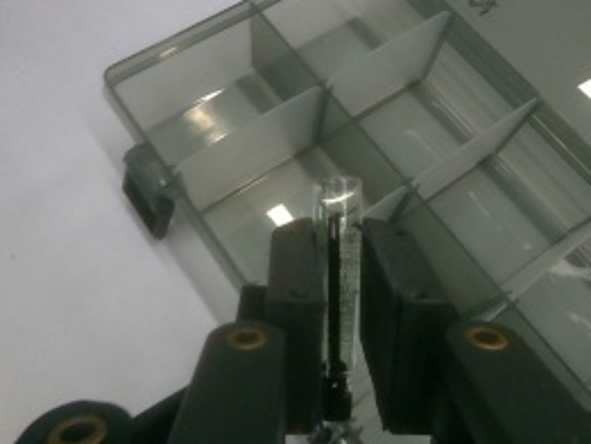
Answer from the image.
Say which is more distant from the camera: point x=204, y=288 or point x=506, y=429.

Point x=204, y=288 is farther.

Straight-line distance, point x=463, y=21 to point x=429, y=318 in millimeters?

157 mm

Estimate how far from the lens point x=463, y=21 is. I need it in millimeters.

I'd estimate 191 mm.

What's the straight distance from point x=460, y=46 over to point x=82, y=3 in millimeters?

That's roughly 177 mm.

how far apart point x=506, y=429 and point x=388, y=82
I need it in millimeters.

Around 178 mm.

